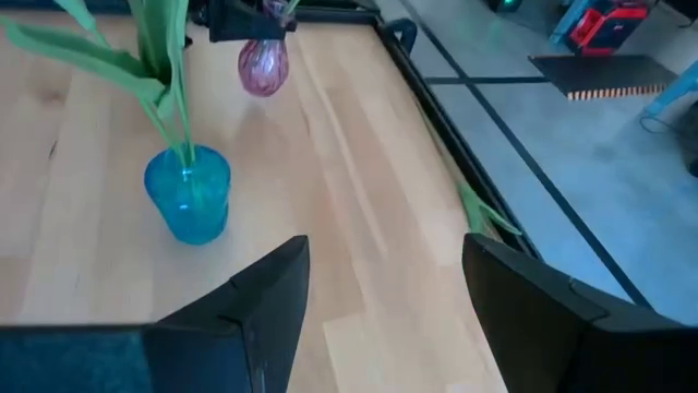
up or down, end-effector frame, gripper line to the leaf seen at column 61, row 45, how far
Roughly is fine.
The leaf seen at column 61, row 45 is 62 millimetres up.
what's the side-to-side gap from the fingers to the leaf seen at column 61, row 45
Roughly is fine.
Probably 109 millimetres to the left.
Euclidean distance, fingertips → the blue vase? Roughly is fine.
232 millimetres, roughly.
How far is the leaf seen at column 61, row 45 from where the picture was taken? Roughly is fine.
Maybe 121 millimetres.
